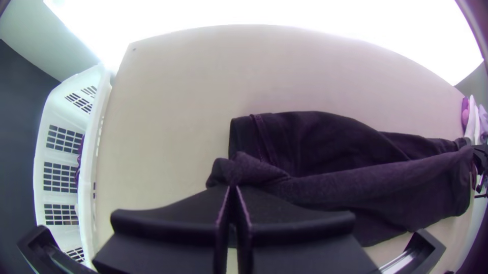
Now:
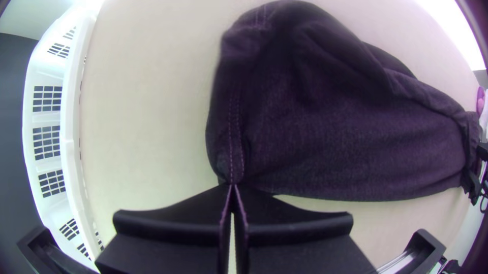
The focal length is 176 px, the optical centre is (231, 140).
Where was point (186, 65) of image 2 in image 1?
[179, 143]
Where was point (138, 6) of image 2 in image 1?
[145, 87]
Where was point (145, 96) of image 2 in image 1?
[150, 161]
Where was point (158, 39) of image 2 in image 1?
[160, 120]
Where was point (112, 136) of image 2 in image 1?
[124, 186]
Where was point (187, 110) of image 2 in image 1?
[179, 174]
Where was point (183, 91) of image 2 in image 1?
[176, 161]
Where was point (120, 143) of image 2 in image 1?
[130, 193]
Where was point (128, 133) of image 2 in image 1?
[137, 186]
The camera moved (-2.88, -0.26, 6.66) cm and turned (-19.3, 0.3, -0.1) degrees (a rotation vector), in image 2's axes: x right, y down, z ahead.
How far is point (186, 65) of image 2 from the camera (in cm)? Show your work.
Match in image 1: (179, 143)
Lens distortion: too large to triangulate
Estimated depth ≈ 14.2 cm
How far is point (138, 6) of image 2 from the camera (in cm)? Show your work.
Match in image 1: (145, 87)
Lens distortion: too large to triangulate
Estimated depth ≈ 13.9 cm
